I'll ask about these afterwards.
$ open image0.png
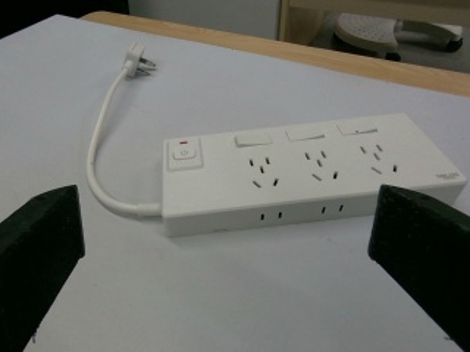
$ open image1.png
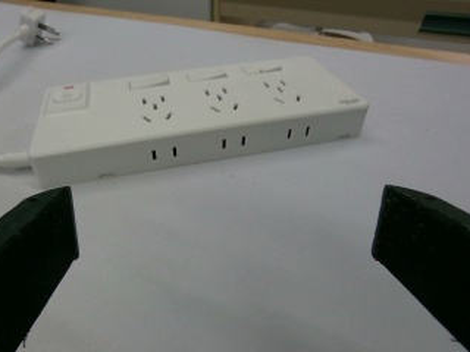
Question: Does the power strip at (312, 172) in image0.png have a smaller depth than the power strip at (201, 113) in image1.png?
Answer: no

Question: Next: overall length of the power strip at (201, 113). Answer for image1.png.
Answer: 21.1 cm

